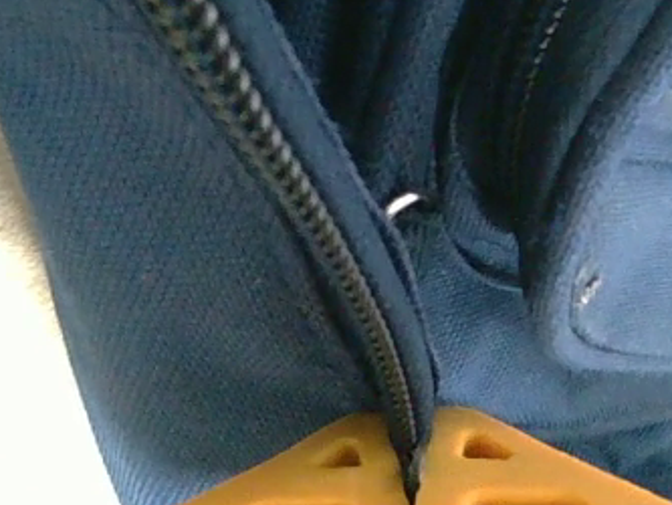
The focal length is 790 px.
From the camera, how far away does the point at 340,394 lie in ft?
0.312

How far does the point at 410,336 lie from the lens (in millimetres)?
81

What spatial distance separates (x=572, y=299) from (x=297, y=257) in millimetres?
34

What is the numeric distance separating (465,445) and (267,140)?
0.130 feet

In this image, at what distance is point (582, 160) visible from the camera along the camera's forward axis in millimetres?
76

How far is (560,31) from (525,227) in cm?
2.3

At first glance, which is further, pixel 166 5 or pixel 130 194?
pixel 130 194

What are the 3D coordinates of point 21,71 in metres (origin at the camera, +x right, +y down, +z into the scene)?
(-0.030, -0.017, 0.076)

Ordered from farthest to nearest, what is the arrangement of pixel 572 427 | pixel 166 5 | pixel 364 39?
pixel 572 427 → pixel 364 39 → pixel 166 5

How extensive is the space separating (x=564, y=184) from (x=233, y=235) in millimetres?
34

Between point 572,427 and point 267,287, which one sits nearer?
point 267,287

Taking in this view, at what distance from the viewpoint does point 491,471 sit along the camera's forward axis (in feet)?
0.252

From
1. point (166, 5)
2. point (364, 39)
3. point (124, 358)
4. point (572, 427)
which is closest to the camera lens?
point (166, 5)

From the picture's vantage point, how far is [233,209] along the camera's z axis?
7.9 centimetres

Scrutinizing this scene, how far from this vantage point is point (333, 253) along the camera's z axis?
0.073 metres

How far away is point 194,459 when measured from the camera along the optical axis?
4.46 inches

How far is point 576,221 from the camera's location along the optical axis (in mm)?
81

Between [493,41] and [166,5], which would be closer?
[166,5]

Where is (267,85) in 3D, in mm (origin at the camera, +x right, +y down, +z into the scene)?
(-5, -13, 62)

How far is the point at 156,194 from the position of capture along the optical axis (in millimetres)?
81

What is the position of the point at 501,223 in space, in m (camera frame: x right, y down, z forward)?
(0.021, -0.004, 0.097)
